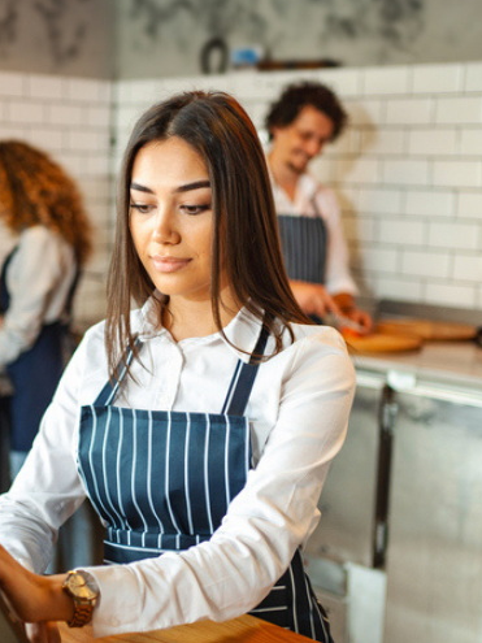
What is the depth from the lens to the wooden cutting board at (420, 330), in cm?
359.8
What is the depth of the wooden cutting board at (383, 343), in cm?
325.8
